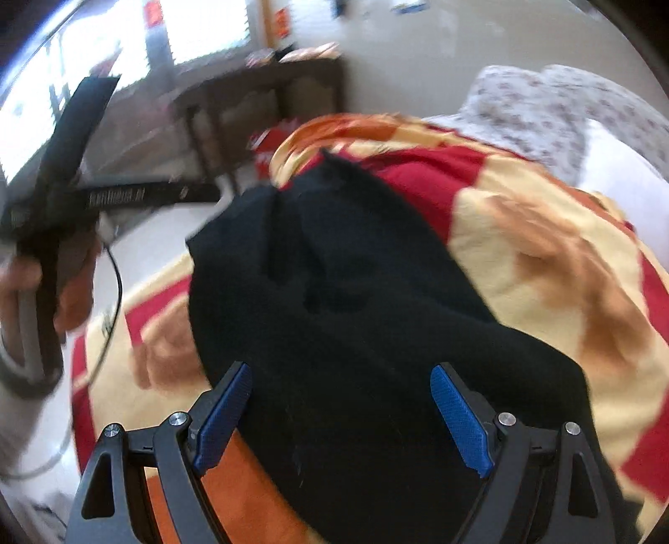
[request] Which one is more distant from the lens: the spot at column 387, row 324 or the spot at column 462, row 206?
[reply] spot at column 462, row 206
[request] How far is it from the spot at column 483, row 216 over to the spot at column 165, row 358 in centimeters? Leave out the unit.
[reply] 29.2
[request] Report the depth value at the spot at column 483, row 216. [centimeters] Leave out the unit.
[reply] 17.5
[request] Compared with the spot at column 134, row 252, is the spot at column 197, row 333 closer to the camera?
[reply] yes
[request] What depth does the camera see the spot at column 232, row 342 at in centimeters? Leave out the unit.
[reply] 15.4
